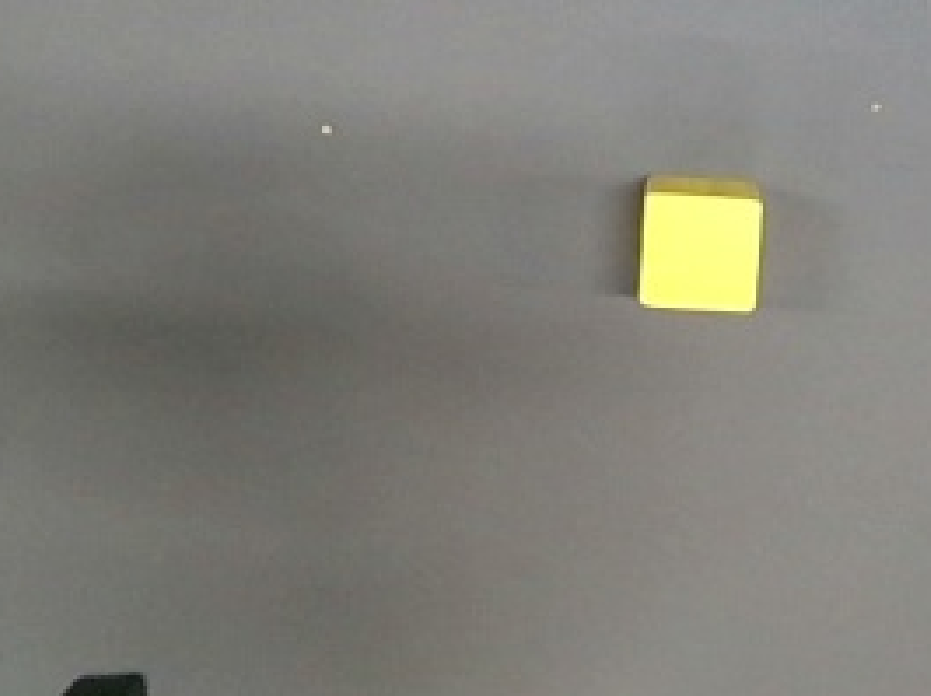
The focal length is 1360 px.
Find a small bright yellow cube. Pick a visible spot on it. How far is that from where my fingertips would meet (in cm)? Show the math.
Where the fingertips would meet: pixel (553, 694), depth ≈ 16.4 cm
Small bright yellow cube: pixel (698, 222), depth ≈ 56.3 cm
Ahead = object depth − fingertip depth = 56.3 − 16.4 = 39.9 cm
Right of the fingertips ≈ 3.4 cm
Down from the fingertips ≈ -5.1 cm
Distance = √(ahead² + right² + down²) = √(39.9² + 3.4² + (-5.1)²) = 40.4 cm
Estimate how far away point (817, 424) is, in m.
0.632
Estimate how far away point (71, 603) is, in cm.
66.3
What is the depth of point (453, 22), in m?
0.605
